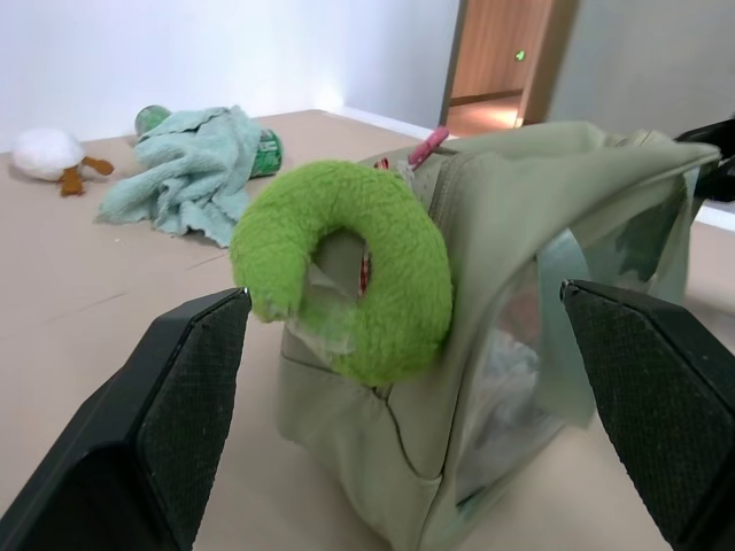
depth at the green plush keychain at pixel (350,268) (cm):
14.0
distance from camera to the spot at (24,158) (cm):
46.5
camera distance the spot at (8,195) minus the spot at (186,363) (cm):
38.0
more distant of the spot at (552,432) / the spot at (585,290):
spot at (552,432)
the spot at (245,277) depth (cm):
13.2
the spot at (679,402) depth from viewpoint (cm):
6.5
